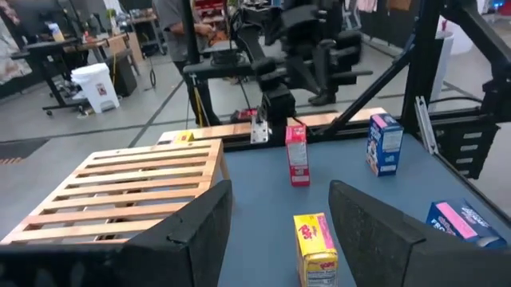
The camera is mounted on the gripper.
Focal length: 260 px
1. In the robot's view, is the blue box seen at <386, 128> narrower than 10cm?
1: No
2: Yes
2
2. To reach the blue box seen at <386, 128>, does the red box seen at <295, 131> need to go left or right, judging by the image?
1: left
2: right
2
